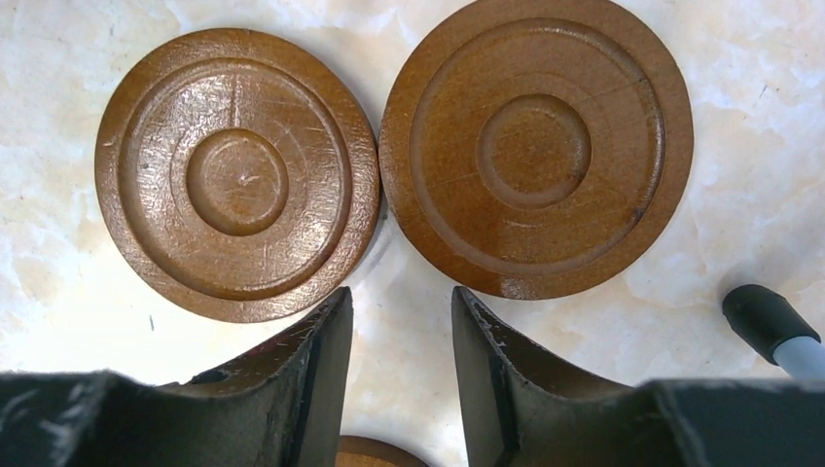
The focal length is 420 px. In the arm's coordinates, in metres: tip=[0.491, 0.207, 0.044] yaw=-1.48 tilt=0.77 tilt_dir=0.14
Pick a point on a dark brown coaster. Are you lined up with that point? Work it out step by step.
Dark brown coaster: at (537, 145)
Spot straight below the gripper: (405, 282)
Offset right in the picture ≈ 0.049 m
Offset up in the picture ≈ 0.053 m
Picture right, in the arm's axes = (cos(yaw), sin(yaw)) = (cos(-1.48), sin(-1.48)) = (0.091, -0.996)
Picture up, in the arm's axes = (-sin(yaw), cos(yaw)) = (0.996, 0.091)
Move = offset right · picture right + offset up · picture up = 0.049 · (0.091, -0.996) + 0.053 · (0.996, 0.091) = (0.057, -0.044) m
Target = tip + move = (0.491, 0.207) + (0.057, -0.044) = (0.548, 0.163) m
Distance to move = √(0.057² + (-0.044)²) = 0.072 m
Lined up (within 0.02 m)? 0.072 ≥ 0.02, so no
